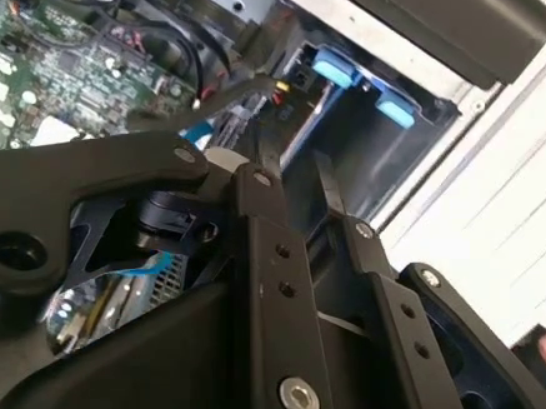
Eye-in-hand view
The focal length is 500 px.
Query: Depth estimate for point [220, 283], please. Give it in m. Round it. Just the number.
Result: 0.09
Query: For this image, determine the depth of point [10, 129]. Give it in m. Round it. Just the number.
Result: 0.36
Query: What distance separates point [239, 335] from the camera? Give it in m. Round it. Just the number.
Result: 0.08
Query: Tell me the distance from the viewpoint to point [51, 170]. Give it in m. Round it. Just the number.
Result: 0.09
Query: What's the camera depth reading for point [407, 165]? Give it in m. Round it. Just the number.
Result: 0.22
Query: What's the distance to point [391, 115] from the camera position? Give it in m. Round it. Just the number.
Result: 0.20
Query: I want to know how far point [446, 407] is from point [10, 129]. Give it in m. Round it. Just the number.
Result: 0.37
